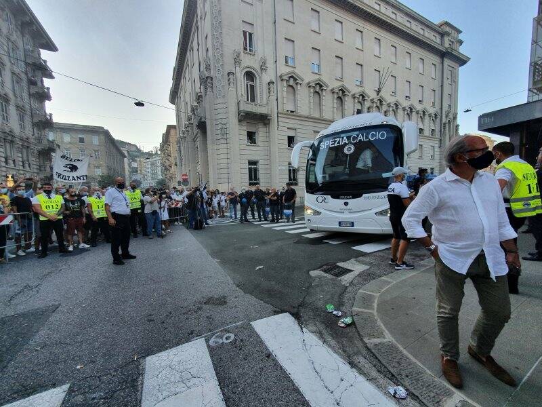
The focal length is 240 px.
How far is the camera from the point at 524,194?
11.3 ft

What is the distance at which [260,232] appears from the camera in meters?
9.18

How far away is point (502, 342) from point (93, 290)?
18.3ft

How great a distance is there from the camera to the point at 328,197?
6867mm

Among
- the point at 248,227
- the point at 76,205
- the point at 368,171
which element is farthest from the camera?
the point at 248,227

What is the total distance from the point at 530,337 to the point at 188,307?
12.7 ft

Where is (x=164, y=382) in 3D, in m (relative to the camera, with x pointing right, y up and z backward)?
(-0.91, -1.53, -2.07)

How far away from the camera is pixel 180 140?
4038 centimetres

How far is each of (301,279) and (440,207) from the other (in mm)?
2806

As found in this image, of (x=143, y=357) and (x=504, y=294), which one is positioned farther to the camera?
(x=143, y=357)

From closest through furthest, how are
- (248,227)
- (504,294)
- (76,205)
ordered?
(504,294) < (76,205) < (248,227)

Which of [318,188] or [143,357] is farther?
[318,188]

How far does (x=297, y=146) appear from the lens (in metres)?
7.90

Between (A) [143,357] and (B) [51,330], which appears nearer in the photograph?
(A) [143,357]

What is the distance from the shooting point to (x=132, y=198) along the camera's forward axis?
914 centimetres

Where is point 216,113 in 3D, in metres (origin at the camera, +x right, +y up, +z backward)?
(-4.39, 7.23, -19.52)

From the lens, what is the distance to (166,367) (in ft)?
7.41

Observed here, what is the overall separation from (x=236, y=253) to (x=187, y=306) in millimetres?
2814

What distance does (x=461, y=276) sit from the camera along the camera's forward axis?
194 centimetres

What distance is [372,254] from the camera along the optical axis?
225 inches

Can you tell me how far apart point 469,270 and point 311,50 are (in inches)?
1009

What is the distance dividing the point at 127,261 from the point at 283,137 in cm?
1792

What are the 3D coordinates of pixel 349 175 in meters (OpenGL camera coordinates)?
(2.19, 0.78, -6.73)
